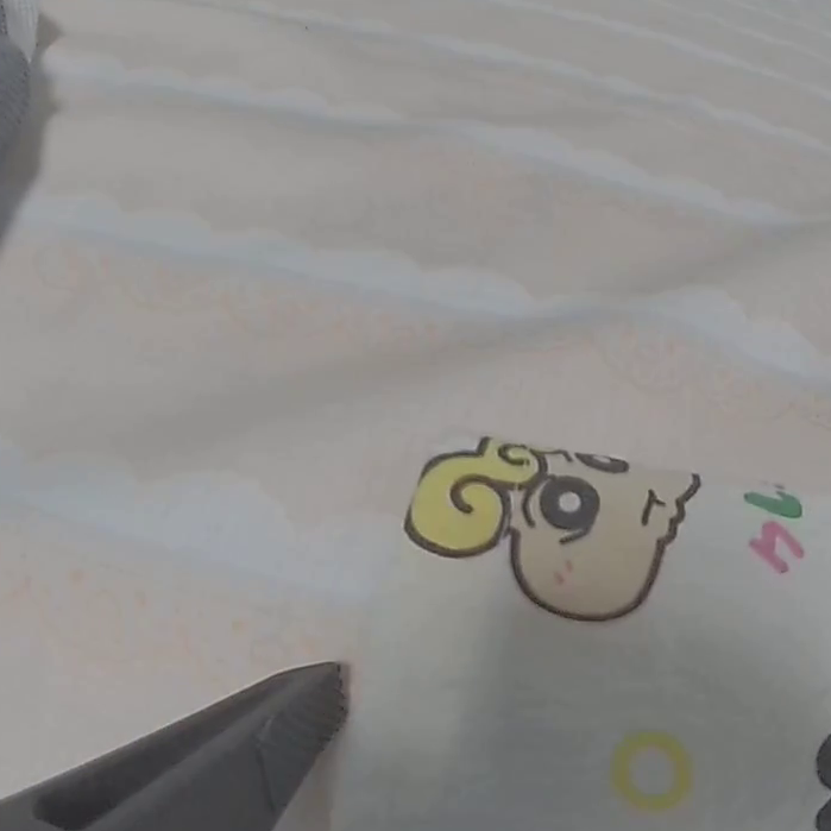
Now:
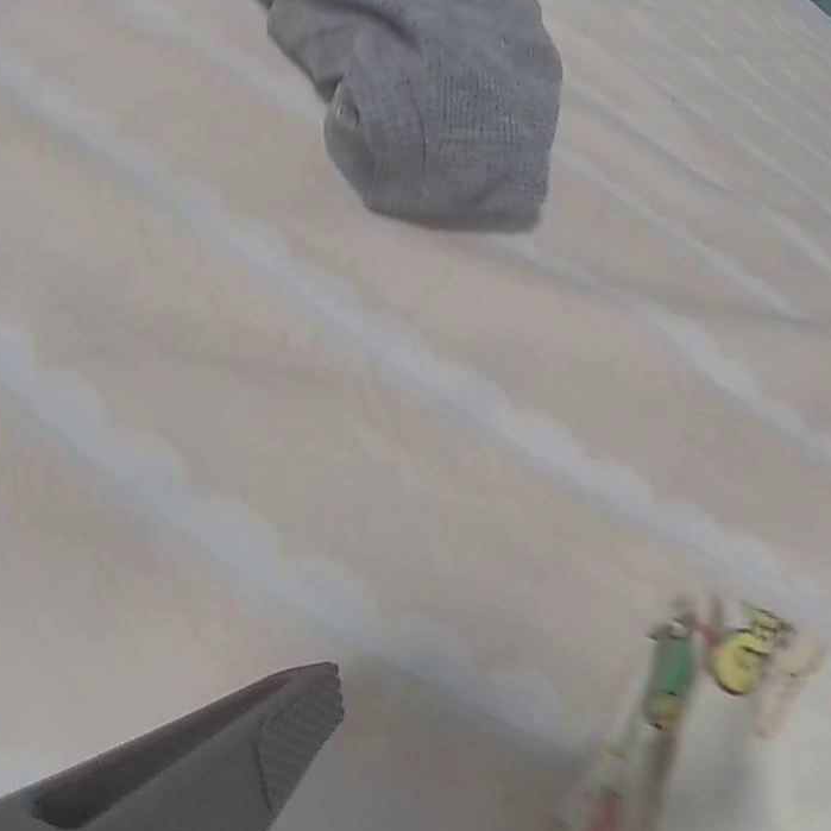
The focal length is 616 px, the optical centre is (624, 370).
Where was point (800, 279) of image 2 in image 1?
[560, 223]
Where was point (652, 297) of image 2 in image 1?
[155, 430]
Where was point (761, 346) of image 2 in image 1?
[446, 426]
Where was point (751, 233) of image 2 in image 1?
[445, 176]
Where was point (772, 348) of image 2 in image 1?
[476, 418]
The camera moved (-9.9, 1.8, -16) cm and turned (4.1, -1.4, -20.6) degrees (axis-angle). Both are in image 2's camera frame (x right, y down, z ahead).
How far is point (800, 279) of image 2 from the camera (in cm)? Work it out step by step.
In image 1: (560, 223)
Lens distortion: small
Without the rotation = (560, 223) rotated by (-4.1, 1.4, 20.6) degrees = (623, 258)
Disparity in x = 623 - 800 = -177 px
Pixels from centre = 623 - 624 = -1 px
Depth = (focal length * move right - pixels from centre * move ahead) / disparity = (616 * (-9.9) - (-1) * (-16)) / (-177) = (-6098.4 - 16) / (-177) = -6114.4 / (-177) = 34.5 cm
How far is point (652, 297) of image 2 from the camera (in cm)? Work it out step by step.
In image 1: (155, 430)
Lens distortion: too large to triangulate
Depth by eye ~ 26.3 cm
